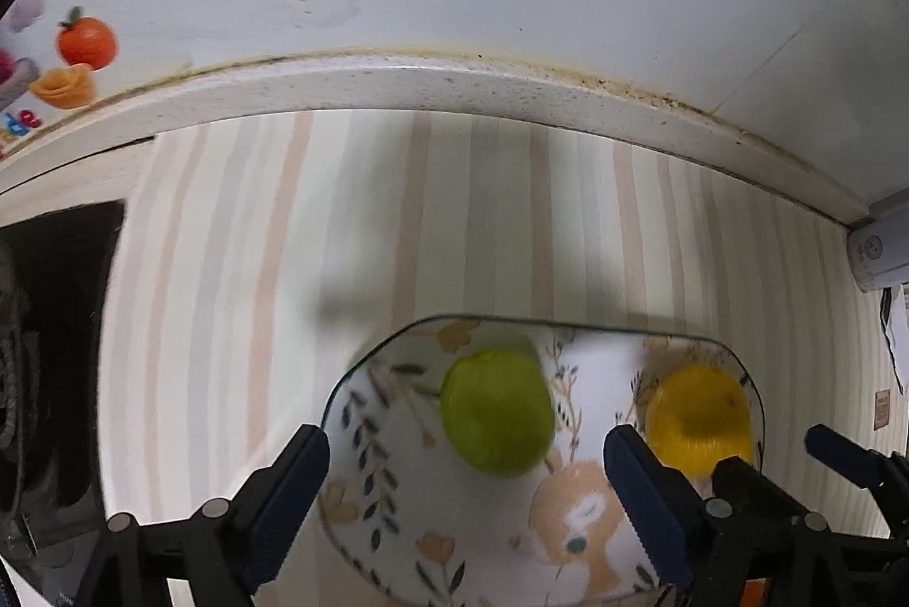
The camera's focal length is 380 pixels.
<question>How far away does the yellow fruit @ (696,414) sit from the point where this was shot? (in cm)</question>
<answer>Maybe 15.9 cm.</answer>
<question>Hey, how wide's the green fruit @ (498,416)? (in cm)</question>
<answer>Just about 4.7 cm.</answer>
